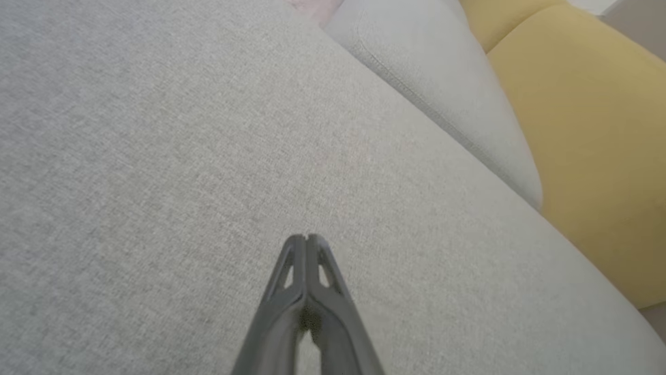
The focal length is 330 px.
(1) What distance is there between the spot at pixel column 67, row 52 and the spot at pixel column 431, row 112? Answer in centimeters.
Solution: 56 cm
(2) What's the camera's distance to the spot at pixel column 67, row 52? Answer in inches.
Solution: 6 in
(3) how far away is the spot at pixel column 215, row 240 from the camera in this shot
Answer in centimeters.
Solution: 15 cm
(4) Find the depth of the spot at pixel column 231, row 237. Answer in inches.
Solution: 6 in
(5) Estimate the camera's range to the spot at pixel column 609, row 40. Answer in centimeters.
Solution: 102 cm
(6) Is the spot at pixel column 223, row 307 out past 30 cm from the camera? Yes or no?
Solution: no
